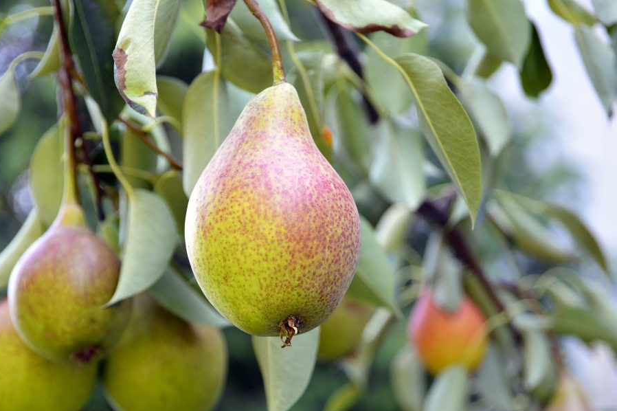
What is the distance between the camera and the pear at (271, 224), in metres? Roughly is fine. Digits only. 0.39
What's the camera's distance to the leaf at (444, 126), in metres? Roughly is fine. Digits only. 0.47
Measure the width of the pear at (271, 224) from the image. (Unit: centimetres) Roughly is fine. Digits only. 6
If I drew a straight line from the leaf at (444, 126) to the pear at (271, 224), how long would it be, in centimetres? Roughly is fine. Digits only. 12
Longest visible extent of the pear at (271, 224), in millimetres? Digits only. 91
